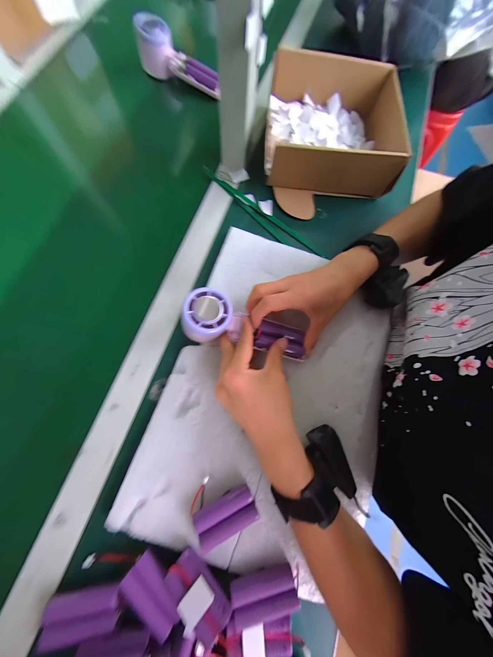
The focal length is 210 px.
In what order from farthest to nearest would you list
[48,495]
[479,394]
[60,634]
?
[48,495]
[60,634]
[479,394]

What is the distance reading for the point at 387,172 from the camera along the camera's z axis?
12.94 inches

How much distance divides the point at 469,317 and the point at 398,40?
24.25 inches

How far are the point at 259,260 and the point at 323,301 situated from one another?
4.86 inches

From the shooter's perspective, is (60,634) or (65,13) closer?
(60,634)

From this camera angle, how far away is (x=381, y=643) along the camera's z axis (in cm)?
17.8

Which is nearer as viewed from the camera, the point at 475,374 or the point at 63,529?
the point at 475,374

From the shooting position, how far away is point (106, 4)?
416mm

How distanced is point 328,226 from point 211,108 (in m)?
0.353

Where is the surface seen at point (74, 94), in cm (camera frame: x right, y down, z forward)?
(-38.8, -53.0, 48.3)

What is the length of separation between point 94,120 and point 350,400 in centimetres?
81.9

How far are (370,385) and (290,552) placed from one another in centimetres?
21.1

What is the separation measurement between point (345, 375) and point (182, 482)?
23.6 cm

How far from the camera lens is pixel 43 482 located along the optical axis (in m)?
0.379

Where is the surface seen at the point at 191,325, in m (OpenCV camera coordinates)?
(-0.059, -0.004, 0.233)

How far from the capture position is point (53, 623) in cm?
20.4

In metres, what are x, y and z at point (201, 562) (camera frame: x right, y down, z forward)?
(-0.046, 0.243, 0.222)

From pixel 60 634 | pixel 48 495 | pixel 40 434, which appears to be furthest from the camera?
pixel 40 434

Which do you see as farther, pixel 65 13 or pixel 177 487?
pixel 65 13

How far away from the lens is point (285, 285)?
0.820 feet

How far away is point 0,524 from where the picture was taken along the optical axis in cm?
31.8

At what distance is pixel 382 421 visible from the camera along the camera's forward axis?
0.268 m

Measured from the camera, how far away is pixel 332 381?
0.921ft
